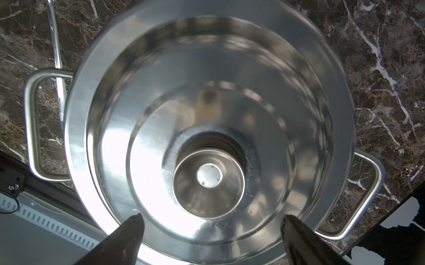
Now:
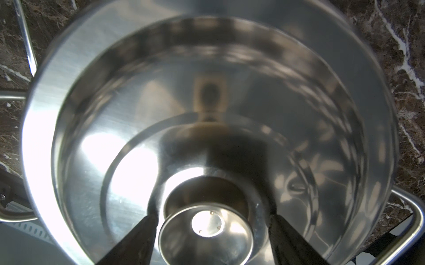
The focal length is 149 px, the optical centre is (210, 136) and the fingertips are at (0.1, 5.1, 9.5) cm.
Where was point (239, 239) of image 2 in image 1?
[233, 181]
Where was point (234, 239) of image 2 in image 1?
[230, 183]
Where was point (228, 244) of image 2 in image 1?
[225, 188]
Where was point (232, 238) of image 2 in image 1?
[228, 183]
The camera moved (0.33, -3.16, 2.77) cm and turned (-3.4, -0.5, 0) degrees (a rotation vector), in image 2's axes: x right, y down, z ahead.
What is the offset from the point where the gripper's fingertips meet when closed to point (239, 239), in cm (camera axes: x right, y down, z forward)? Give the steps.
Same point in image 1: (233, 181)
Lens distortion: small
Without the rotation = (233, 181) rotated by (3.4, 0.5, 0) degrees = (234, 172)
Disparity in y = 172 - 239 = -67 px
Pixels from centre = 172 - 136 = 36 px
Depth = (focal length × move down - pixels from centre × move ahead) / disparity = (149 × (-3.16) - 36 × 2.77) / (-67) = (-470.84 - 99.72) / (-67) = -570.56 / (-67) = 8.5 cm
Right of the camera ≈ 1.7 cm
Down from the camera ≈ 5.5 cm
From the fingertips = (right, down, depth) - fingertips = (1.7, 5.5, 8.5) - (0.1, 5.1, 9.5) = (1.6, 0.4, -1.0) cm
Between the fingers? yes
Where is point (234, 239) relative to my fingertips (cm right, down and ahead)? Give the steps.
Same point in image 1: (230, 183)
Lens distortion: small
Without the rotation = (230, 183) rotated by (3.4, 0.5, 0) degrees = (231, 173)
Disparity in y = 173 - 239 = -66 px
Pixels from centre = 173 - 136 = 37 px
Depth = (focal length × move down - pixels from centre × move ahead) / disparity = (149 × (-3.16) - 37 × 2.77) / (-66) = (-470.84 - 102.49) / (-66) = -573.33 / (-66) = 8.7 cm
Right of the camera ≈ 1.4 cm
Down from the camera ≈ 5.6 cm
From the fingertips = (right, down, depth) - fingertips = (1.4, 5.6, 8.7) - (0.1, 5.1, 9.5) = (1.3, 0.5, -0.8) cm
Between the fingers? yes
